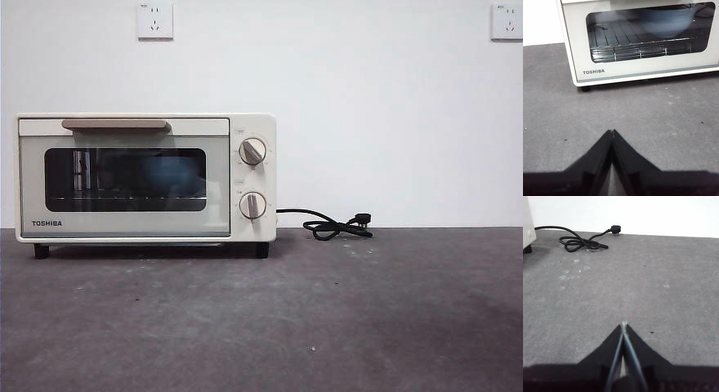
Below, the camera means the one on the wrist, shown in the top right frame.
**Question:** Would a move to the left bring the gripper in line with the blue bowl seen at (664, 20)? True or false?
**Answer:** false

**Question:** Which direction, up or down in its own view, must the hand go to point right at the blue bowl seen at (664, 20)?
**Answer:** Should be up.

